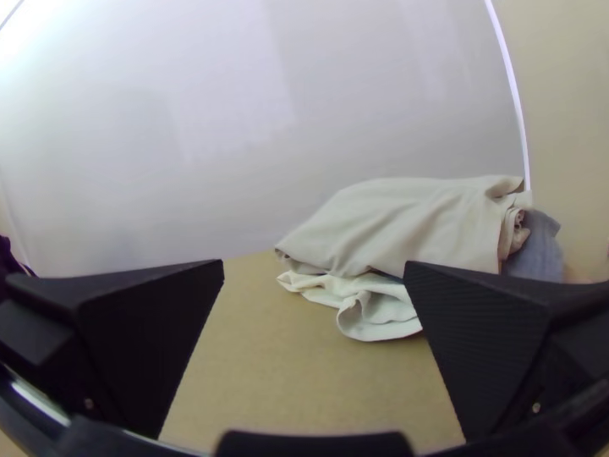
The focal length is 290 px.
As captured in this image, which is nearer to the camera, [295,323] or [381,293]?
[381,293]

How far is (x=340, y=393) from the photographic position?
21.8 centimetres

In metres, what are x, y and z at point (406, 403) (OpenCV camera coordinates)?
(0.076, 0.138, 0.186)

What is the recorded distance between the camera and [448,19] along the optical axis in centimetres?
50.5

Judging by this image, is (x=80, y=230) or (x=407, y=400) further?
(x=80, y=230)

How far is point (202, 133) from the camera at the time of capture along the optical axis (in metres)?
0.636

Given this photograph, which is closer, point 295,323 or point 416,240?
point 416,240

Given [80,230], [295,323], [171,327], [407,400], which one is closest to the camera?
[171,327]

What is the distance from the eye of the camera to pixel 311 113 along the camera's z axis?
0.610 meters

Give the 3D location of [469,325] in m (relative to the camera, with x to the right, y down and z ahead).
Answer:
(0.042, 0.027, 0.064)

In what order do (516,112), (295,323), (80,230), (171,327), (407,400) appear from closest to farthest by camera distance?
1. (171,327)
2. (407,400)
3. (295,323)
4. (516,112)
5. (80,230)

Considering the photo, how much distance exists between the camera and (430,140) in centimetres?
61.3

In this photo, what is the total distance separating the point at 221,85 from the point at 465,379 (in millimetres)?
690

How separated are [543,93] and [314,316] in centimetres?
82.1

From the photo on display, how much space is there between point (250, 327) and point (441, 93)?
628mm

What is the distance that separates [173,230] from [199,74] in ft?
1.331

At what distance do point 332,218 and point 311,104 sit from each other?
0.340 meters

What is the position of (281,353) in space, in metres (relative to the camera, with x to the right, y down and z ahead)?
(-0.025, 0.134, 0.290)

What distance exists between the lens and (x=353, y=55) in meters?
0.559

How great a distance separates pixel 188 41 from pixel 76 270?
0.856m

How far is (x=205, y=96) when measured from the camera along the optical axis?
1.985ft

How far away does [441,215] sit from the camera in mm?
276

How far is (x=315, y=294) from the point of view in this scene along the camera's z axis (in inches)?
14.41
